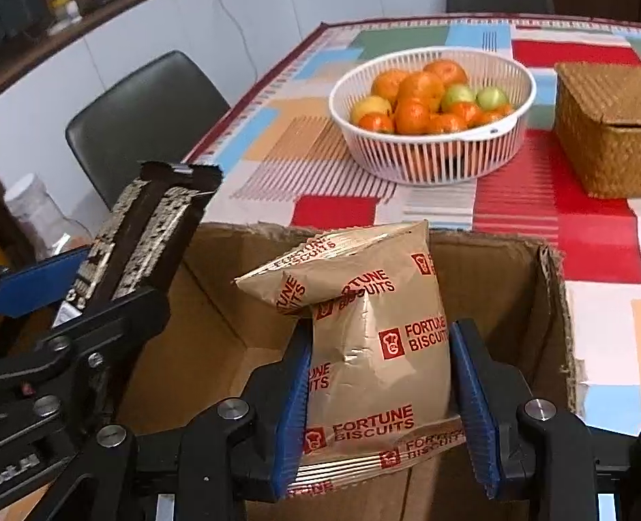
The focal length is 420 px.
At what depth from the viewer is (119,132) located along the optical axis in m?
0.765

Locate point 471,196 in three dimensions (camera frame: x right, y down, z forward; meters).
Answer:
(0.159, -0.067, 0.421)

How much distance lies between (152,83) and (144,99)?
45 mm

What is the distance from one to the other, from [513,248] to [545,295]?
0.027 m

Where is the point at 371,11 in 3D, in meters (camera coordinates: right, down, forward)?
(0.199, -1.117, 1.647)

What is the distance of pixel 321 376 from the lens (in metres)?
0.098

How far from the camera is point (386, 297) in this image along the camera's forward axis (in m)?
0.101

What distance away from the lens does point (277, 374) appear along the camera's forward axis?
0.309 feet

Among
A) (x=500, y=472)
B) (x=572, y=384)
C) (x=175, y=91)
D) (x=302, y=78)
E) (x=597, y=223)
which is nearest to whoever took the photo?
(x=500, y=472)

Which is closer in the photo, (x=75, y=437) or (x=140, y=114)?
(x=75, y=437)

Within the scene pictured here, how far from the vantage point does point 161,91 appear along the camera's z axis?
2.702 ft

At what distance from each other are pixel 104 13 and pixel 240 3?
2.145 feet

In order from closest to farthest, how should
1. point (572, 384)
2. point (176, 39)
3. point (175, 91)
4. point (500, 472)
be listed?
1. point (500, 472)
2. point (572, 384)
3. point (175, 91)
4. point (176, 39)

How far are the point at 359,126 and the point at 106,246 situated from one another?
0.354 metres

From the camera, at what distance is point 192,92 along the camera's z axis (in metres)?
0.868

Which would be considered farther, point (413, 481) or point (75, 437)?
point (413, 481)

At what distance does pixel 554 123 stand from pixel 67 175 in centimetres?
104.4

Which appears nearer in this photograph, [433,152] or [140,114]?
[433,152]

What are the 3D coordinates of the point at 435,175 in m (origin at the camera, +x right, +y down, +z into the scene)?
(0.122, -0.090, 0.431)

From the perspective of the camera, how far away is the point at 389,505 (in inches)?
9.61

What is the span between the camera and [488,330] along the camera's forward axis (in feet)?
0.778

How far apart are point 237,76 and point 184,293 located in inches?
54.96

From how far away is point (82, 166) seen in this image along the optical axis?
2.339 feet
